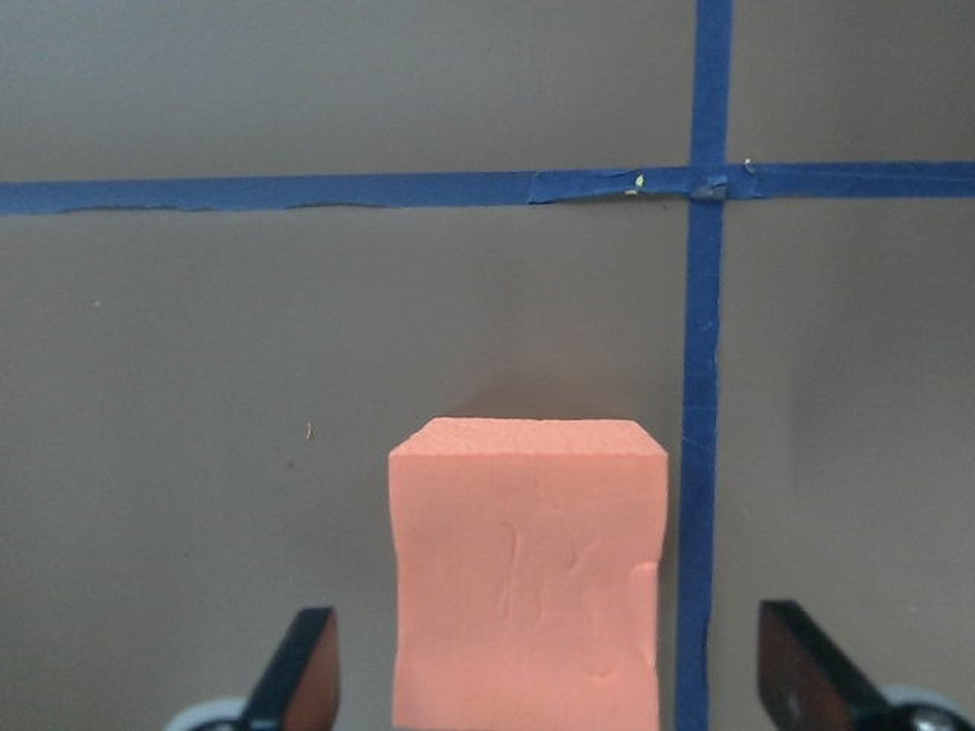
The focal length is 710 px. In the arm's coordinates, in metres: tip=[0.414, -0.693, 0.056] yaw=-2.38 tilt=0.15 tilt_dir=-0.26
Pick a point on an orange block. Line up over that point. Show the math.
Orange block: pixel (529, 521)
Where the gripper would land: (543, 622)
Gap right in the image ~ -0.001 m
Gap up in the image ~ 0.025 m
Image right, in the arm's axes = (cos(yaw), sin(yaw)) = (cos(-2.38), sin(-2.38)) = (-0.724, -0.690)
Image up, in the arm's axes = (-sin(yaw), cos(yaw)) = (0.690, -0.724)
Move = gap right * image right + gap up * image up = -0.001 * (-0.724, -0.690) + 0.025 * (0.690, -0.724) = (0.018, -0.017) m
Goal = tip + move = (0.414, -0.693) + (0.018, -0.017) = (0.432, -0.710) m
Distance to move = sqrt(0.018**2 + (-0.017)**2) = 0.025 m
Already lined up (within 0.02 m)? 0.025 >= 0.02, so no
